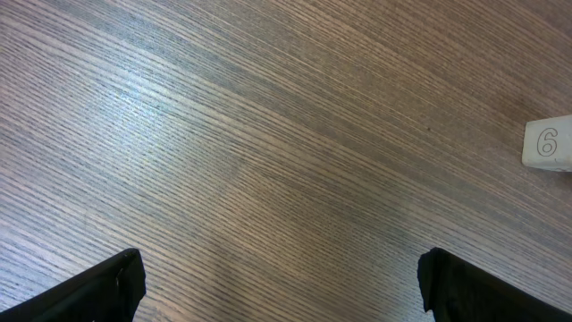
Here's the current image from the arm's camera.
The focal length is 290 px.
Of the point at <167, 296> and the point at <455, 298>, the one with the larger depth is the point at <167, 296>.
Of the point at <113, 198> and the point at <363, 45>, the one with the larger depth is the point at <363, 45>.
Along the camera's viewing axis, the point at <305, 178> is 17.1 centimetres out.
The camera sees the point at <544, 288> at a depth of 19.3 centimetres.
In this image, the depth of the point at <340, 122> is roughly 17.6 centimetres.
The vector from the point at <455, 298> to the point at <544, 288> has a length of 17.5 centimetres.
